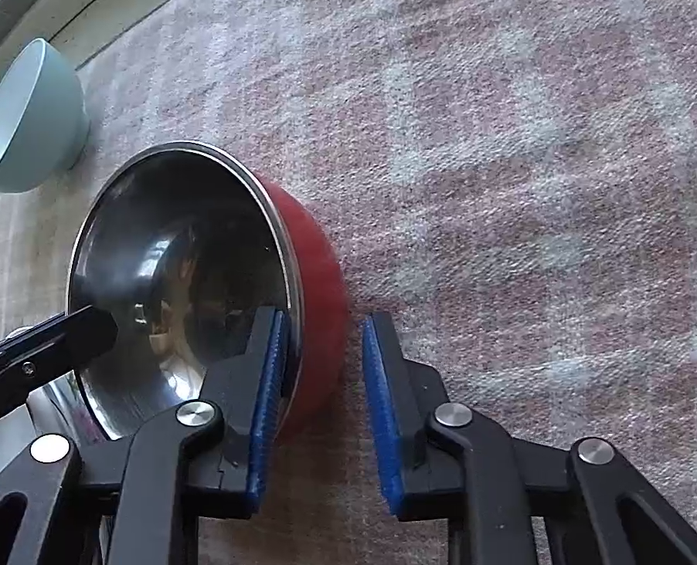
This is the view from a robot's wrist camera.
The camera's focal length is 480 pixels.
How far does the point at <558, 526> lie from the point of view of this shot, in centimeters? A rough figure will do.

7 centimeters

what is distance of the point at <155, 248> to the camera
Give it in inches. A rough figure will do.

7 inches

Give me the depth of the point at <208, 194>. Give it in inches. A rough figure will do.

6 inches

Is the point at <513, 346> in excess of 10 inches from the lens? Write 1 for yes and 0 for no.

0

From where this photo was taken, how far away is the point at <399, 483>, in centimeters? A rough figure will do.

7 centimeters

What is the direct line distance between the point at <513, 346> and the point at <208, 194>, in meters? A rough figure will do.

0.11 meters

